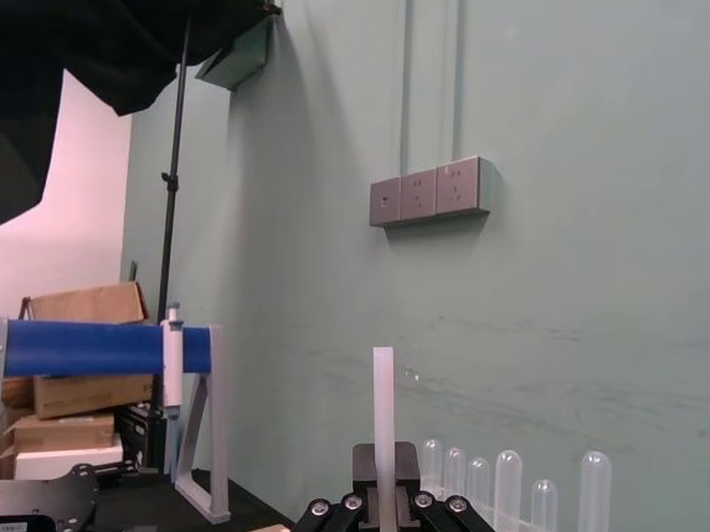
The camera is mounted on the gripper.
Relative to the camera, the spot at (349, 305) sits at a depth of 42.5 inches.
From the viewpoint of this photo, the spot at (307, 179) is 49.7 inches away.
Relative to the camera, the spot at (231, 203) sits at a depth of 62.9 inches.
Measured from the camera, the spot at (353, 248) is 42.9 inches away.
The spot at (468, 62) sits 34.8 inches from the camera.
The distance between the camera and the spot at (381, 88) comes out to 41.9 inches.
